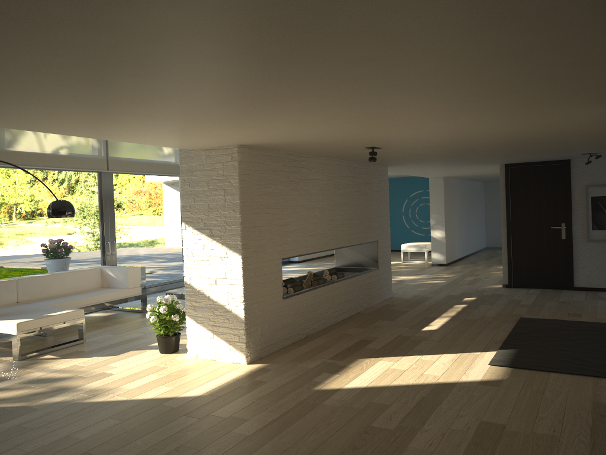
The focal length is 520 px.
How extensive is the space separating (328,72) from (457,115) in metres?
1.54

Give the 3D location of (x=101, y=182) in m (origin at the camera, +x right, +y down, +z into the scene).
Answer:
(-3.17, -0.60, 8.27)

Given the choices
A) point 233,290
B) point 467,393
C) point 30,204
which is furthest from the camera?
point 30,204

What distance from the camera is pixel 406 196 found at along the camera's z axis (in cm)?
1541

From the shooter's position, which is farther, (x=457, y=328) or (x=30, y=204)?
(x=30, y=204)

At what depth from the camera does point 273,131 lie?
3.92m

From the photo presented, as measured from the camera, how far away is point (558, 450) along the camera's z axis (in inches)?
112

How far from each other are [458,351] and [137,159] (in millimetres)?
6243

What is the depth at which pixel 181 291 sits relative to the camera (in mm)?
7196

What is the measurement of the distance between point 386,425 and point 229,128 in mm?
2229

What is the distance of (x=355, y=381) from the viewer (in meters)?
4.10

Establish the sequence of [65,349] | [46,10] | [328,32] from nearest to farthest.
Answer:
1. [46,10]
2. [328,32]
3. [65,349]

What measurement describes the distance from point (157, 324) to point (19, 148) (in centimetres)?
369

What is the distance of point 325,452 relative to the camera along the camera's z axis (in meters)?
2.93

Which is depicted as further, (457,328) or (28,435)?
(457,328)

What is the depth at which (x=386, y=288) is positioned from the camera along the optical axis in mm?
7699

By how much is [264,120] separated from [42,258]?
5.36 metres

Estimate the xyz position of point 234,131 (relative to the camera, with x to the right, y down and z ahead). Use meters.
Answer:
(-0.50, -0.66, 3.85)

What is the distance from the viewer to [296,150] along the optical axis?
206 inches

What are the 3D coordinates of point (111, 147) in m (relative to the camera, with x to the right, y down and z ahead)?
(-3.06, -1.17, 8.40)

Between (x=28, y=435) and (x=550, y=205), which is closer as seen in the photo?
(x=28, y=435)

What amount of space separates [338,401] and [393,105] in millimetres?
2062

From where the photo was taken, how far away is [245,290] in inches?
184
